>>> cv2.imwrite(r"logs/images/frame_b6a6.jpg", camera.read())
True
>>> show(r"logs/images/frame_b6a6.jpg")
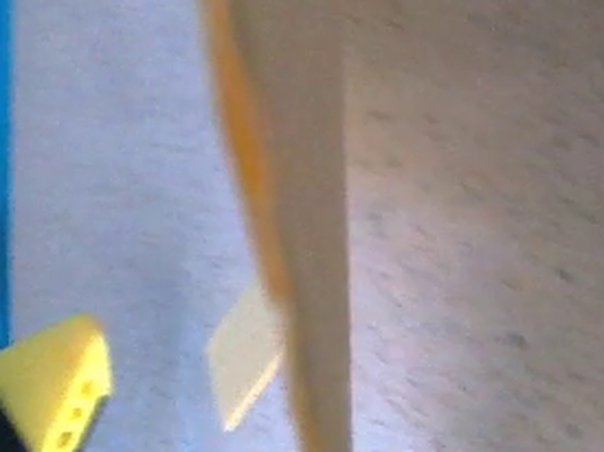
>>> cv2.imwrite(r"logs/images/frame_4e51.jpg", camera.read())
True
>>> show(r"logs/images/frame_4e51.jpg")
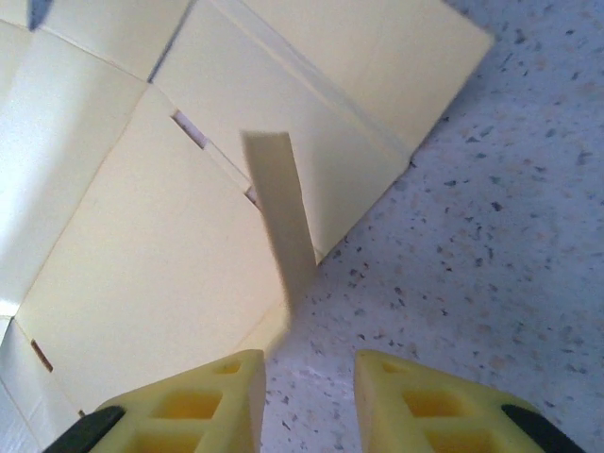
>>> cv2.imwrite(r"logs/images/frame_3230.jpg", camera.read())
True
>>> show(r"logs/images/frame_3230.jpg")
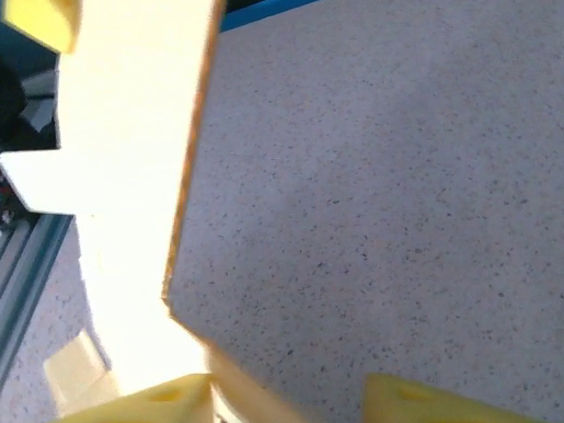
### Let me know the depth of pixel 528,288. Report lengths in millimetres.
about 269 millimeters

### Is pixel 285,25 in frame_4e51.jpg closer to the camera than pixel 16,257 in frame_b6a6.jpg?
yes

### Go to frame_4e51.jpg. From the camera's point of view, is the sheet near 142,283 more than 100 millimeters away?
yes

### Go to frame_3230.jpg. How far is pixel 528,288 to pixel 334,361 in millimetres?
about 132 millimeters

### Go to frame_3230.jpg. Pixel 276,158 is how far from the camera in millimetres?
about 433 millimeters

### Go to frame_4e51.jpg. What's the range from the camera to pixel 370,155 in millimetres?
about 116 millimeters

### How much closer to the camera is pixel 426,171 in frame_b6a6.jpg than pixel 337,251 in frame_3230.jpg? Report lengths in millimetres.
64 millimeters

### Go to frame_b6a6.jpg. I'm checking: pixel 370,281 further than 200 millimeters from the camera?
yes

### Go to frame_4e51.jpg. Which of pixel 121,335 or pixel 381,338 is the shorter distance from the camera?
pixel 381,338

